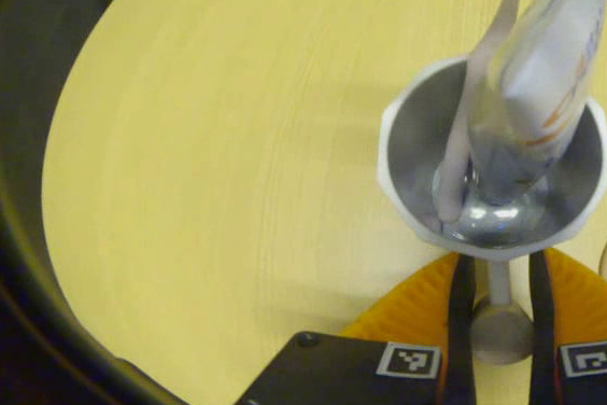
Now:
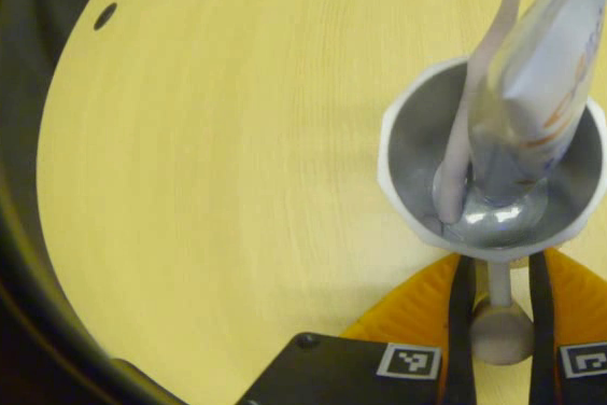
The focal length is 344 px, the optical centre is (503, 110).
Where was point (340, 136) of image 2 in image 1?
hidden
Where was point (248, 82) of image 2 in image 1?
[384, 96]
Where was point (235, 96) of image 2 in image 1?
[365, 110]
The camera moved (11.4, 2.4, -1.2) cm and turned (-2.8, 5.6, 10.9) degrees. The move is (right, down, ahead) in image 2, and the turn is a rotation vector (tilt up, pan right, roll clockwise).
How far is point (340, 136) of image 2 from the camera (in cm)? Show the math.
Same point in image 1: hidden, so can't triangulate
Depth by eye: about 24.1 cm
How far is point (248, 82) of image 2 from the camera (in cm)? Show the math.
Same point in image 1: (384, 96)
Lens distortion: too large to triangulate
Depth by eye: about 24.3 cm
